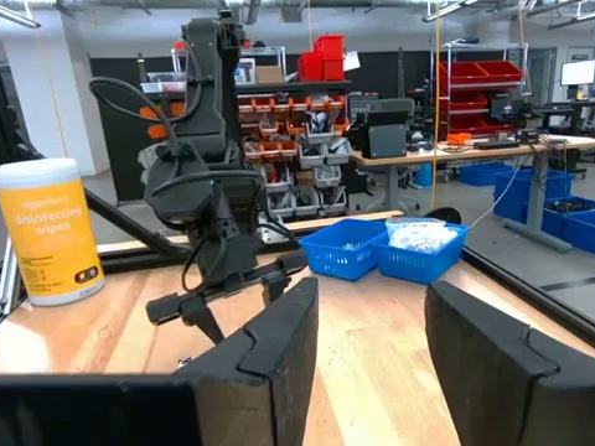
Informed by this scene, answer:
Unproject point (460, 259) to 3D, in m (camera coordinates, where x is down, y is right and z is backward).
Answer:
(0.064, 0.284, -0.675)

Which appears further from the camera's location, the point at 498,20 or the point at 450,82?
the point at 498,20

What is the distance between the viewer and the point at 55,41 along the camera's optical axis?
16.170 feet

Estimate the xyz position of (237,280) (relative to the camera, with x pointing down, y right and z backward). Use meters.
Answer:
(0.063, -0.064, -0.445)

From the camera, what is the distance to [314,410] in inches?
14.66

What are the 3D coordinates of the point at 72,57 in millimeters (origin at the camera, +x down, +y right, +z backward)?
(-1966, -2656, -4980)

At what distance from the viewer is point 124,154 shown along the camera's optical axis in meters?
4.505

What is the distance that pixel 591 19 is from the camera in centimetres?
491.6

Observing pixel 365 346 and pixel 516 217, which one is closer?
pixel 365 346

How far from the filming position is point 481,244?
2898 mm

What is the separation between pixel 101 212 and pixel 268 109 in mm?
1750

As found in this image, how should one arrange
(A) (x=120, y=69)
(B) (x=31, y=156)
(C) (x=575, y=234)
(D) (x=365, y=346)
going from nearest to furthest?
1. (D) (x=365, y=346)
2. (B) (x=31, y=156)
3. (C) (x=575, y=234)
4. (A) (x=120, y=69)

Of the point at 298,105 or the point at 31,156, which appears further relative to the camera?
the point at 298,105

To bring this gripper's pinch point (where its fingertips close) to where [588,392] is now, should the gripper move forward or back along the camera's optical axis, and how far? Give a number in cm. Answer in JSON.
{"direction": "back", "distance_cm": 6.3}

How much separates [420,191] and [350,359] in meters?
4.015

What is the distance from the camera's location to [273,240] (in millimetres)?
807

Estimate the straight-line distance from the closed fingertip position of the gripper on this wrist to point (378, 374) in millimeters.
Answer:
341

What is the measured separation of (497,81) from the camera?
13.862 ft

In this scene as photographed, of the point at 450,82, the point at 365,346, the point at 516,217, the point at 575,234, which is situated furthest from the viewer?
the point at 450,82

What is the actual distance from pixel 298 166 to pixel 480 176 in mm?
2669

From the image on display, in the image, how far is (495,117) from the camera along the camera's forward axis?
342.6 cm

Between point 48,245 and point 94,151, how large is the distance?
205.31 inches

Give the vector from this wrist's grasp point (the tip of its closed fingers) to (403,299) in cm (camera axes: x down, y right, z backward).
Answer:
(8.9, 13.2, -45.2)

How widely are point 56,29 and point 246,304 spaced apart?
221.73 inches

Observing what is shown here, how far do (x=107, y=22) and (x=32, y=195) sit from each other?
5.407 meters

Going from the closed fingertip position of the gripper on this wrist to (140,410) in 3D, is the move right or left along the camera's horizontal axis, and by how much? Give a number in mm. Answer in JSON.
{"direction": "left", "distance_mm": 34}

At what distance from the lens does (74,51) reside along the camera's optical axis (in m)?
5.003
